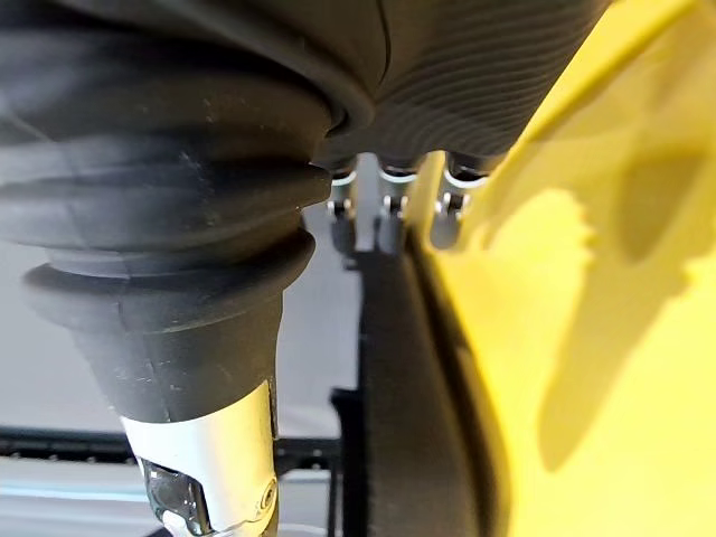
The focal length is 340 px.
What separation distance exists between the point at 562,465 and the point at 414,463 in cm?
5.3

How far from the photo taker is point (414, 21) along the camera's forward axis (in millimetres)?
62

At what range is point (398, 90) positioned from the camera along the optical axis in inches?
3.21

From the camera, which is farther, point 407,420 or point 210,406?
point 407,420

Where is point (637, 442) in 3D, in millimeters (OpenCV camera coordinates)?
(81, 45, 95)

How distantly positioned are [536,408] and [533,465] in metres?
0.022

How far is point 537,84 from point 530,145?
2.64 inches

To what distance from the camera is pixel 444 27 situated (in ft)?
0.211

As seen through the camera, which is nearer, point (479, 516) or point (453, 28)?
point (453, 28)

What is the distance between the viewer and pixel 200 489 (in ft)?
0.265

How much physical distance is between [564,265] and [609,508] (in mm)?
78

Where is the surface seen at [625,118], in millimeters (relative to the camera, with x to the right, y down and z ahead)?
(87, -52, 106)

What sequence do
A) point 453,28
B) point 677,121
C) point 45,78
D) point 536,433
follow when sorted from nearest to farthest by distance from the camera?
point 45,78 < point 453,28 < point 677,121 < point 536,433

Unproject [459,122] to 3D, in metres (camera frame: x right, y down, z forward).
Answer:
(0.031, -0.045, 0.095)

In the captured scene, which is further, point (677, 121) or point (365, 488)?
point (365, 488)

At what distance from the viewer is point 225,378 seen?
0.242 ft

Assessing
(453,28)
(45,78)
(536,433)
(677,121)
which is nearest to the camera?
(45,78)

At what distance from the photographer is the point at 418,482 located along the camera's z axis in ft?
0.443

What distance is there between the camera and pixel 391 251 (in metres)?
0.186

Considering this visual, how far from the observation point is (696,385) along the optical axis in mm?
82

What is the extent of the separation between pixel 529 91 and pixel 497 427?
0.455ft

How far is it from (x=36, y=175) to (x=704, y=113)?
0.143m

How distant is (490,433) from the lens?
6.09 inches
